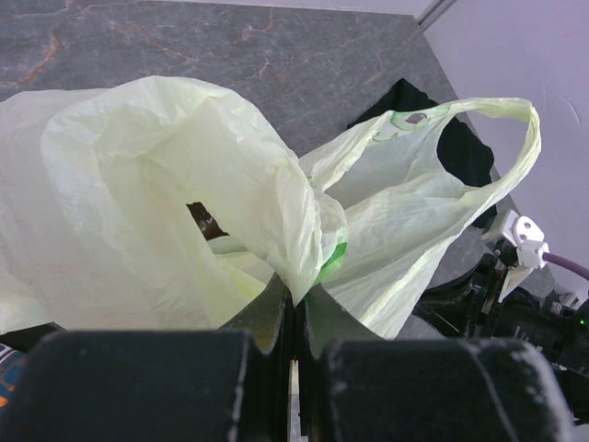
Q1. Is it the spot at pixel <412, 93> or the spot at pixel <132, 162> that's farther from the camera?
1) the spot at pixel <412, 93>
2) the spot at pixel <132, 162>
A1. 1

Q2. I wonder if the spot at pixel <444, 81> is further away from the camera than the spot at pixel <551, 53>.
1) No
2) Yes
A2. 2

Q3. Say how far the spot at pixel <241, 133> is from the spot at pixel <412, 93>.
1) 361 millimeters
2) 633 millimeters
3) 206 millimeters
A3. 2

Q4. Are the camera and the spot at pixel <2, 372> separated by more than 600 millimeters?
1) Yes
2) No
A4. 2

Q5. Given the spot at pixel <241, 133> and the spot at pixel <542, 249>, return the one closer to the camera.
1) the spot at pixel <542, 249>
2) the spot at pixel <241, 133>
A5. 2

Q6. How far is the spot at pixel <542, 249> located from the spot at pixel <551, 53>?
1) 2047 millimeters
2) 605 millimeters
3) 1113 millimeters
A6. 2

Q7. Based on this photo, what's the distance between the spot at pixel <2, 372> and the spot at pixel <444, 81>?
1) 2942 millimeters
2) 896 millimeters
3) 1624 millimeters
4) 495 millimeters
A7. 2

